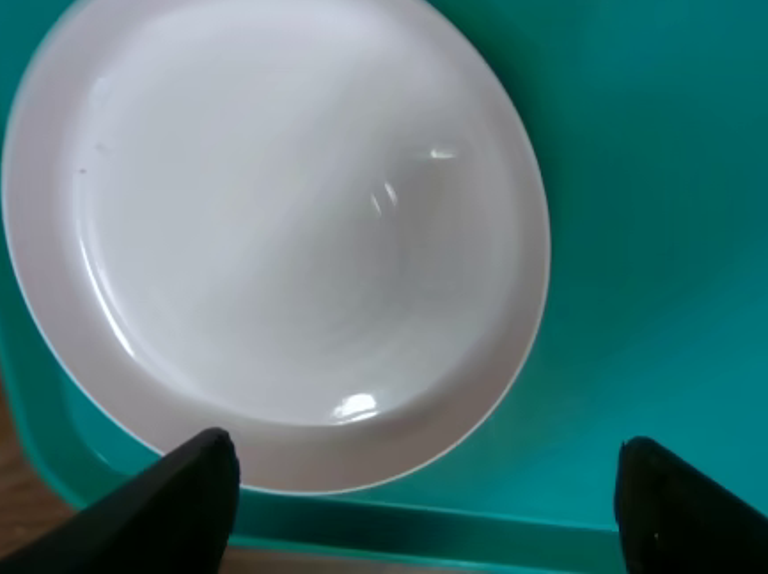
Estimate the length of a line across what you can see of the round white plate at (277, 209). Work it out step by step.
Physical size ≈ 18.8 cm
Edge pixels: (4, 217), (547, 217)
Size in pixels = 547 − 4 = 543 px
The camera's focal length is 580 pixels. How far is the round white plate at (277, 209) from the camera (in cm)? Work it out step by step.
Distance = focal length × physical size ÷ size in pixels = 580 × 18.8 ÷ 543 = 20.1 cm
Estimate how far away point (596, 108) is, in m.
0.177
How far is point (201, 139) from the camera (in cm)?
19.2
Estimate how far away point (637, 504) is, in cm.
8.7
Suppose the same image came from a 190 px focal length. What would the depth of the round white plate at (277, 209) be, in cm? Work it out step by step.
Distance = focal length × physical size ÷ size in pixels = 190 × 18.8 ÷ 543 = 6.6 cm
